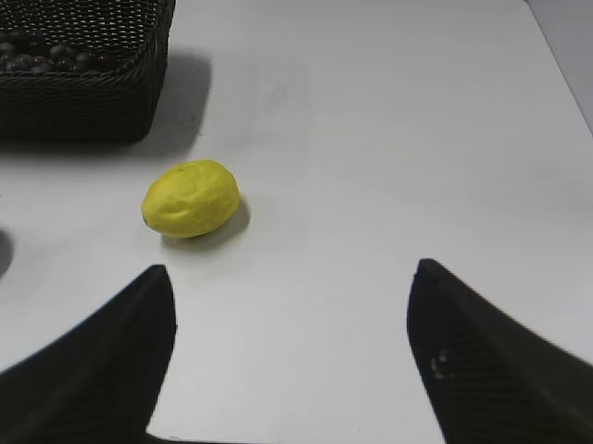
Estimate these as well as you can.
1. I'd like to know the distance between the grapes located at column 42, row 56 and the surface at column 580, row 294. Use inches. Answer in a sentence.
As the crow flies, the grapes located at column 42, row 56 to the surface at column 580, row 294 is 21.3 in.
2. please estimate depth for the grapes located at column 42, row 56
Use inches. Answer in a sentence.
The estimated depth of the grapes located at column 42, row 56 from the camera is 18.4 in.
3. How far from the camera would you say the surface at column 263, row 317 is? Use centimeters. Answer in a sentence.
Relative to the camera, the surface at column 263, row 317 sits at a depth of 35.3 cm.
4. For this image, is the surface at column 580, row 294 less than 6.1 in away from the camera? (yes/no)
No.
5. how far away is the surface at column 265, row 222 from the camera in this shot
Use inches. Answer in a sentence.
The surface at column 265, row 222 appears at a camera distance of 16.0 in.
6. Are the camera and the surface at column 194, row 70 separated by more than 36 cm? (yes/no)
Yes.
